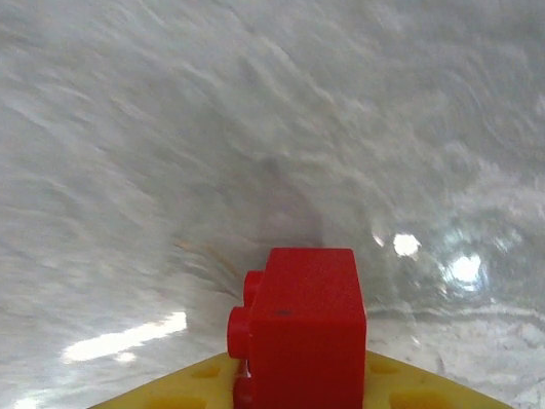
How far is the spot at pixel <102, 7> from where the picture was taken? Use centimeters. 8.8 cm
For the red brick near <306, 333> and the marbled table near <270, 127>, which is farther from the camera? the marbled table
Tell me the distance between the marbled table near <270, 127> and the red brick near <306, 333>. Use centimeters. 4.9 cm
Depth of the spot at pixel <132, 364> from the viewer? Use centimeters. 10.8 cm
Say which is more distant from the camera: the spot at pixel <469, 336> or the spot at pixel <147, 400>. the spot at pixel <469, 336>
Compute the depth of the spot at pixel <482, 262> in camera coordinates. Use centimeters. 10.3 cm
